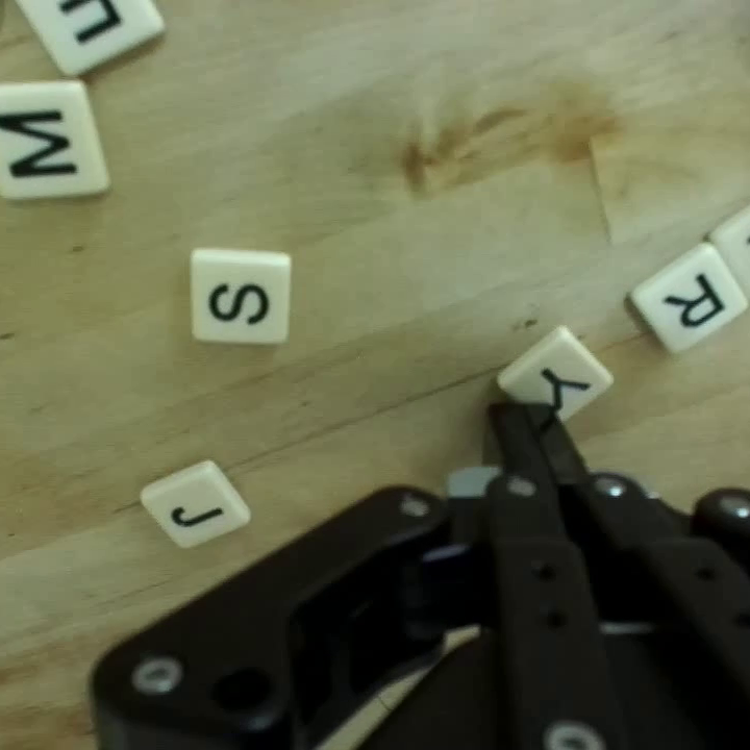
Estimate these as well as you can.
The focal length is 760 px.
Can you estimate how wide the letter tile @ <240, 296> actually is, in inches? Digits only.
0.7
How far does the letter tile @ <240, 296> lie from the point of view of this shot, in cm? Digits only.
14.9
